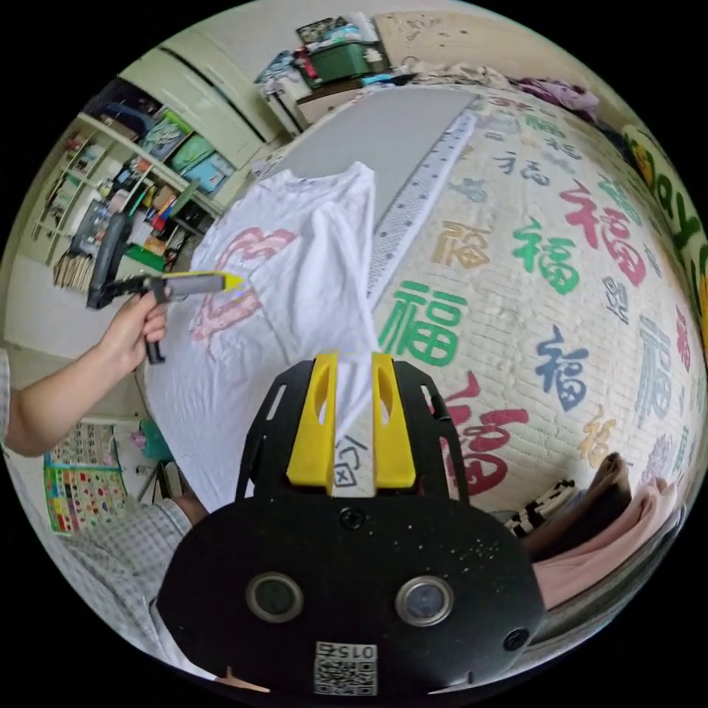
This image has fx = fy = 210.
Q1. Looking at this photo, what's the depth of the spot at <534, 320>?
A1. 8.9 inches from the camera.

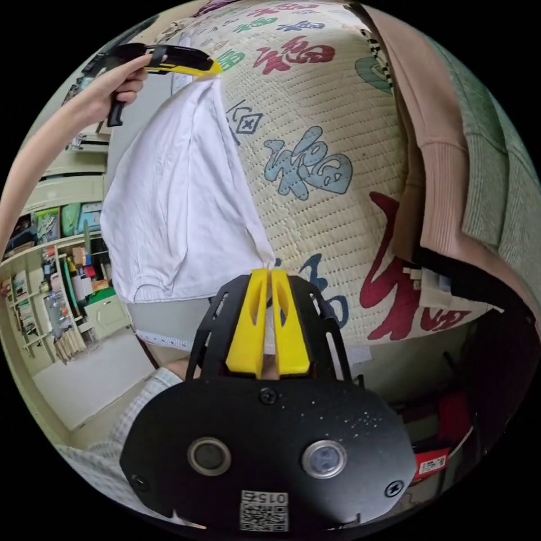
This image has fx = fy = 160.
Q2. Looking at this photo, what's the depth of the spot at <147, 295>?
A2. 16.7 inches from the camera.

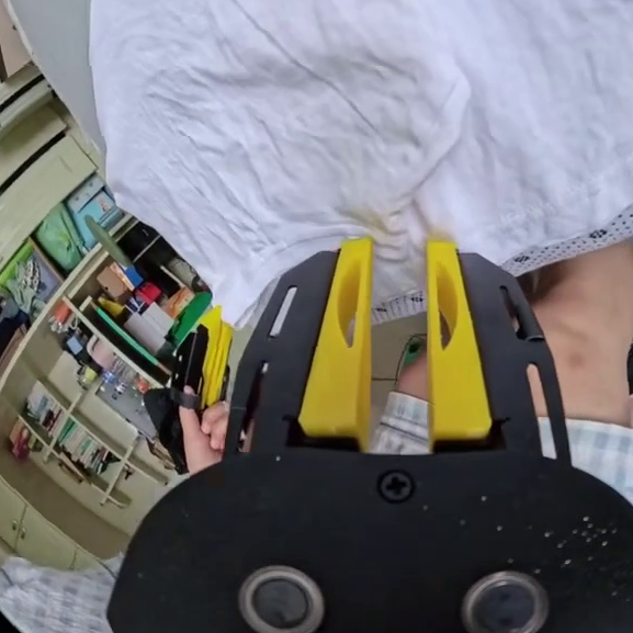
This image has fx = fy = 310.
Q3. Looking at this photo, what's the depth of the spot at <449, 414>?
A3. 2.5 inches from the camera.

